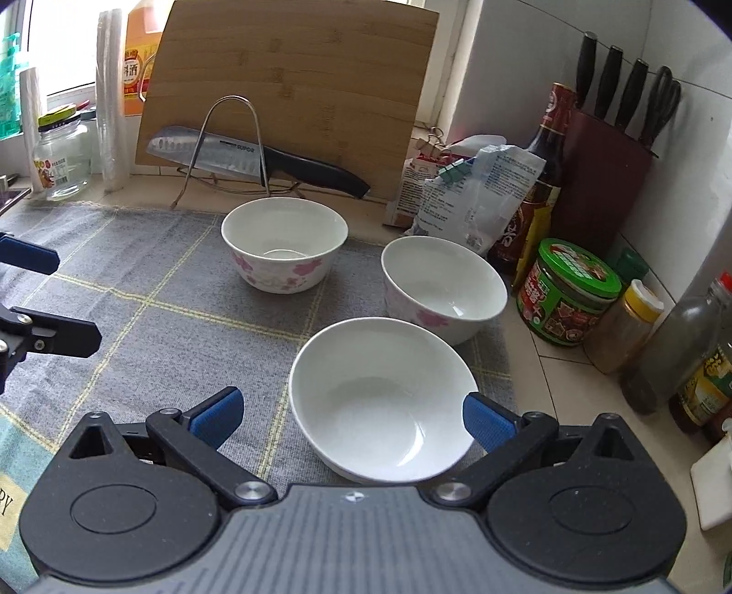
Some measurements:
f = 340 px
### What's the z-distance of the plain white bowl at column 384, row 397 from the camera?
Approximately 224 millimeters

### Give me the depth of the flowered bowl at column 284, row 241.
Approximately 331 millimeters

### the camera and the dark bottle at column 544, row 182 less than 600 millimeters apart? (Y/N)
Y

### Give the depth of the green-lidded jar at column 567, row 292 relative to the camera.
Approximately 277 millimeters

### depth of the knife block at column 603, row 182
Approximately 299 millimeters

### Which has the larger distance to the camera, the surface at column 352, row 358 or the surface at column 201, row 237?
The surface at column 201, row 237

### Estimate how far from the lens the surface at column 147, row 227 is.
Approximately 342 millimeters

